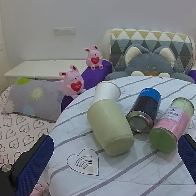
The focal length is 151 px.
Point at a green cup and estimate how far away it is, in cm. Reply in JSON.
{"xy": [109, 128], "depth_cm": 27.4}
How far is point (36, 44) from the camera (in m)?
1.468
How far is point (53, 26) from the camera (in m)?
1.332
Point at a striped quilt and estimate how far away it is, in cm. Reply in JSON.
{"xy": [142, 188], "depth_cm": 22.0}
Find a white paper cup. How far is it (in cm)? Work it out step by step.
Location: (106, 90)
Opposite edges: (94, 92), (120, 91)
Span in the image = sqrt((120 - 94)**2 + (92 - 91)**2) = 26 px
Physical span ~ 7.0 cm
Depth = focal length * physical span / span in the image = 151 * 7.0 / 26 = 40.7 cm
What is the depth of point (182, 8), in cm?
103.9
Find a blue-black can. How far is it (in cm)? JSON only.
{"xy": [145, 111], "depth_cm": 31.6}
